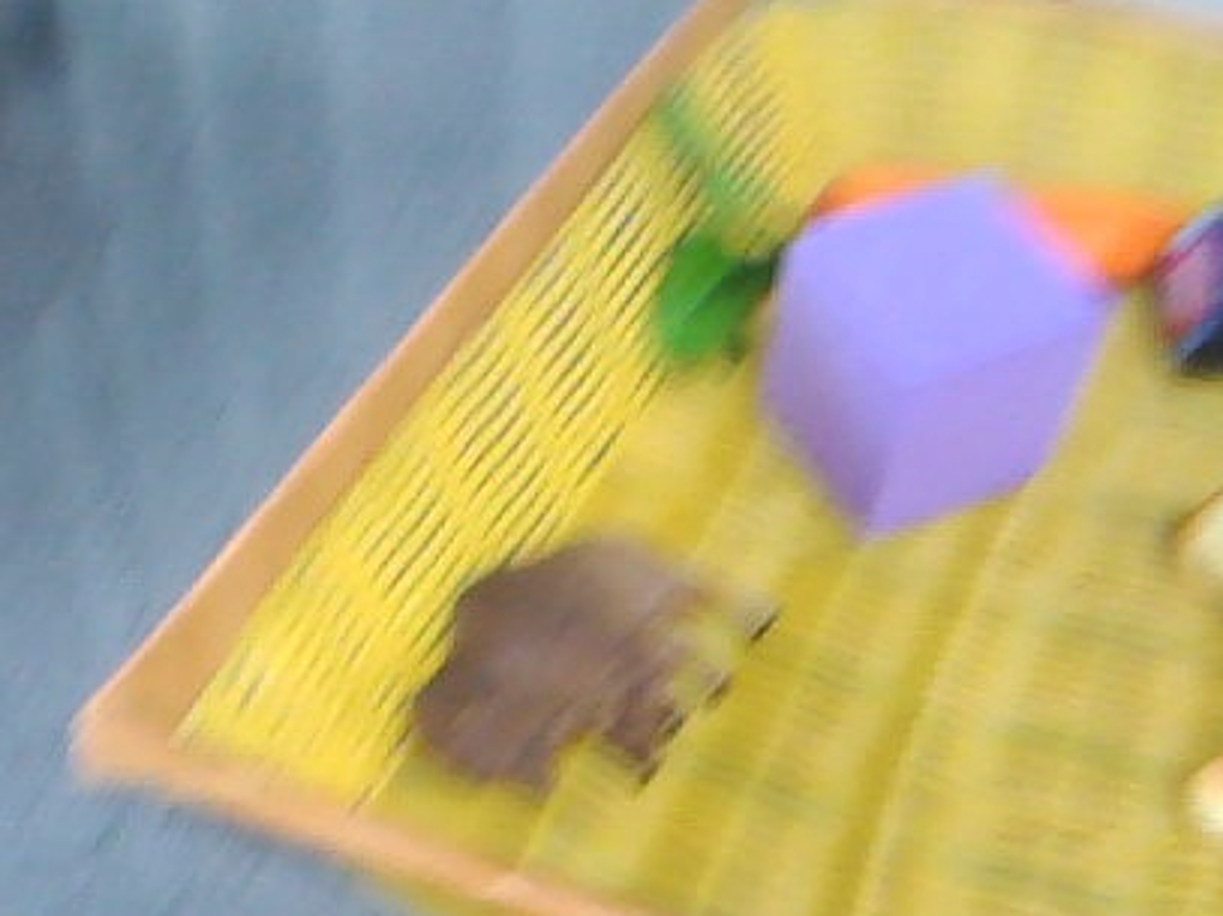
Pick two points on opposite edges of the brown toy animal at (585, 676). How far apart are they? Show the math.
True span ≈ 5.8 cm
Endpoints: (457, 611), (681, 725)
Span in pixels = sqrt((681 - 457)^2 + (725 - 611)^2) = 251 px
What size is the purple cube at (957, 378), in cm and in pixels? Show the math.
True span ≈ 8.9 cm
Endpoints: (830, 218), (1032, 472)
Span in pixels = sqrt((1032 - 830)^2 + (472 - 218)^2) = 325 px
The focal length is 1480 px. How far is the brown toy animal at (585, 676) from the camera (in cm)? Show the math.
Distance = focal length * true span / span in pixels = 1480 * 5.8 / 251 = 34.2 cm
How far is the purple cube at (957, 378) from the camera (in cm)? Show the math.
Distance = focal length * true span / span in pixels = 1480 * 8.9 / 325 = 40.5 cm
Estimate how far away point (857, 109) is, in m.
0.498
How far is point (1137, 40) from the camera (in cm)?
47.2
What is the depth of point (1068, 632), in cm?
38.2
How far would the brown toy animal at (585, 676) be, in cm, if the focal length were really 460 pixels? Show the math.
Distance = focal length * true span / span in pixels = 460 * 5.8 / 251 = 10.6 cm
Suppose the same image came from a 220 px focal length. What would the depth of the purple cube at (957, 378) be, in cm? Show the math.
Distance = focal length * true span / span in pixels = 220 * 8.9 / 325 = 6.0 cm
